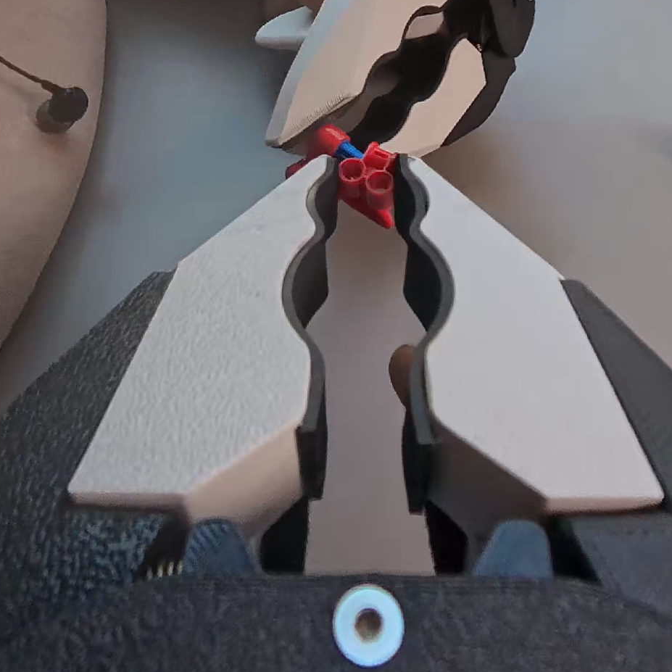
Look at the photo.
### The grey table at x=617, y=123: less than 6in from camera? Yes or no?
no

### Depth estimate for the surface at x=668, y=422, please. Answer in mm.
73mm

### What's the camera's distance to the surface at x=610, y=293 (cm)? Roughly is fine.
22cm

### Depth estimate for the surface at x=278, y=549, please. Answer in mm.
181mm

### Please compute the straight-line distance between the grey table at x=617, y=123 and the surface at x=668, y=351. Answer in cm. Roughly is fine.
12cm

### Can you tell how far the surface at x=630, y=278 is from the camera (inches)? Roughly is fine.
9in

